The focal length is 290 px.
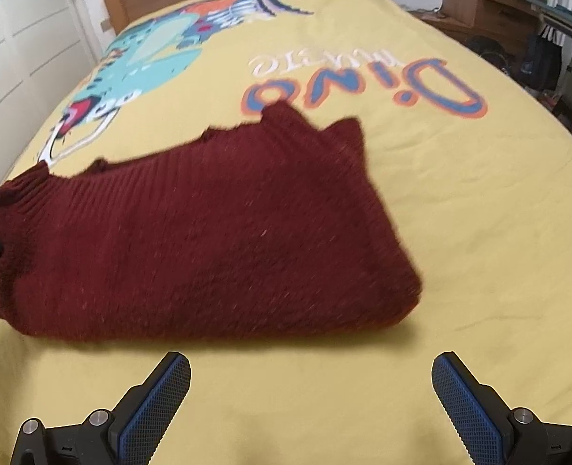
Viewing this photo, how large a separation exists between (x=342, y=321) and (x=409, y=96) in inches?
12.48

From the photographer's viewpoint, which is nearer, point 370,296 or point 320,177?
point 370,296

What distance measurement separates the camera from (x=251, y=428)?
0.514ft

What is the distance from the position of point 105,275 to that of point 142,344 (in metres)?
0.066

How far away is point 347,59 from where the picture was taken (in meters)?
0.453

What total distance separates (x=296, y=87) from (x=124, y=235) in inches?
11.77

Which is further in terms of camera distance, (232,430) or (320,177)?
(320,177)

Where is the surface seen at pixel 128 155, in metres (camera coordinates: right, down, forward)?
(-0.220, -0.112, 0.353)

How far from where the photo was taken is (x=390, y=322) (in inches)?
6.44

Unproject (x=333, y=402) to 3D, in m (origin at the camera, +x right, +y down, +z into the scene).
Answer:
(0.028, 0.106, 0.159)

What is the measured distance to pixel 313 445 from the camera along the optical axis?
145 mm

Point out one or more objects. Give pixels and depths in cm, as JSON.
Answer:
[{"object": "maroon knit sweater", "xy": [207, 240], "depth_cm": 20.9}]

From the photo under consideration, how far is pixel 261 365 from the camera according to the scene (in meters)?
0.181

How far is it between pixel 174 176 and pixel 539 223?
1.153 feet

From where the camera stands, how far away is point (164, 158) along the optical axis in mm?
280

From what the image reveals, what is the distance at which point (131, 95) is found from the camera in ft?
1.735

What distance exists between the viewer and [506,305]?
168mm

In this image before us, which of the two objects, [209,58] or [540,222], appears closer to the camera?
[540,222]
